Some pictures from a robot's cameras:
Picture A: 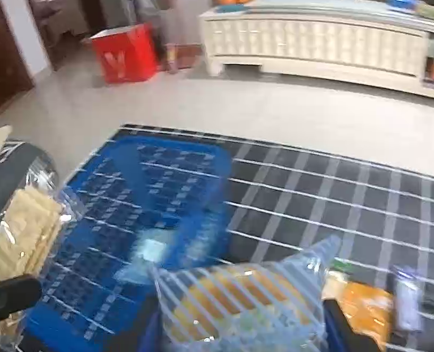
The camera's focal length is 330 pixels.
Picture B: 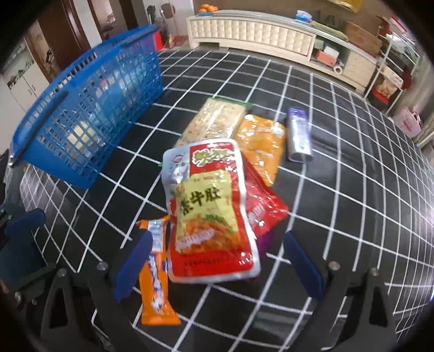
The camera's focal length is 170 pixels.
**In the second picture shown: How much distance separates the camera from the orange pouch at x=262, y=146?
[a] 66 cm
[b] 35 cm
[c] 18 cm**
[c] 18 cm

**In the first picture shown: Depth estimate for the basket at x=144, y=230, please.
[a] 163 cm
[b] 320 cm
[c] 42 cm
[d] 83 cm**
[c] 42 cm

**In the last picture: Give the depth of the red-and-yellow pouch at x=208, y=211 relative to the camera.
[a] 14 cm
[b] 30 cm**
[a] 14 cm

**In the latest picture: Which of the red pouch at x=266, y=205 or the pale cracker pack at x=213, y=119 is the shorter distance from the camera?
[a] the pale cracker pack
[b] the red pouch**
[b] the red pouch

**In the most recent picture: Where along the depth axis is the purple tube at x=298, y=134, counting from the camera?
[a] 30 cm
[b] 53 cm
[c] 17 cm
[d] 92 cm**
[c] 17 cm

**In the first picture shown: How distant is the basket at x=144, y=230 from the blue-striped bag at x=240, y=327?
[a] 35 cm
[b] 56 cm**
[a] 35 cm

